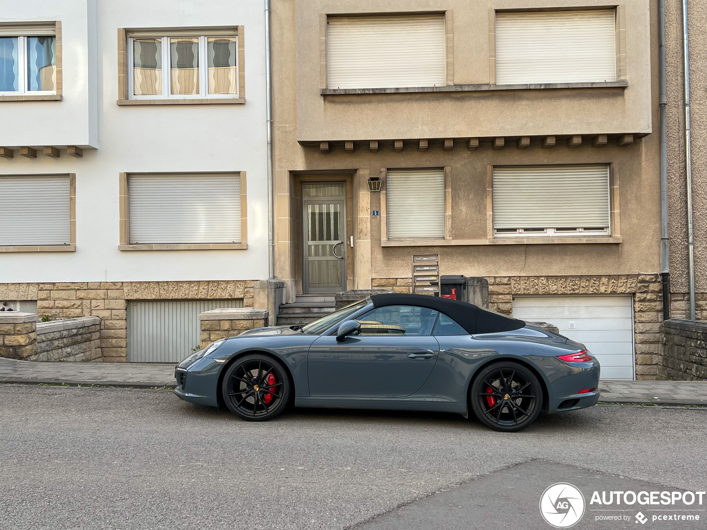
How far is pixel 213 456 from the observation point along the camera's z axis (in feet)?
15.9

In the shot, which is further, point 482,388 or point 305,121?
point 305,121

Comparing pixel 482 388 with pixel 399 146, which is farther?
pixel 399 146

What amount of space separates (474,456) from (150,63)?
11552 mm

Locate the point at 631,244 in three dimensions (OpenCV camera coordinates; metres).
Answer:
(5.87, -0.43, 12.74)

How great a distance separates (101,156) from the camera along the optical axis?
1303 centimetres

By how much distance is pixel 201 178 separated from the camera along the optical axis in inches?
521

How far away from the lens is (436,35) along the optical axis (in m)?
12.7

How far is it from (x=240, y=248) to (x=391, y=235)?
10.7 ft

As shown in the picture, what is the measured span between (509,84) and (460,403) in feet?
27.6

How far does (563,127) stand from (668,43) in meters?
3.17

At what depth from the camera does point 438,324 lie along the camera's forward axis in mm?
6254

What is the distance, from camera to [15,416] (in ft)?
20.5

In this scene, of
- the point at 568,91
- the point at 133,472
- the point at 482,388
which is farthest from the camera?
the point at 568,91

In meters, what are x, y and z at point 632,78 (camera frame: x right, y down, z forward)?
(5.63, -3.76, 12.20)

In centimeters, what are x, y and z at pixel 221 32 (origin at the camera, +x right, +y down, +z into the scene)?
(-289, -508, 1320)

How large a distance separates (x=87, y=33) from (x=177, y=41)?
181 cm

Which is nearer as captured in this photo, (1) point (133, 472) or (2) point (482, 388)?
(1) point (133, 472)

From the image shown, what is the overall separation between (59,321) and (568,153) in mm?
10849

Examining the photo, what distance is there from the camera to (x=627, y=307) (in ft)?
42.5

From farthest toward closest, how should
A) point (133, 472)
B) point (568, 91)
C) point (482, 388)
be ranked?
point (568, 91) → point (482, 388) → point (133, 472)

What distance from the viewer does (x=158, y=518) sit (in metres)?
3.59

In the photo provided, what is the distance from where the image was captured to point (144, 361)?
520 inches
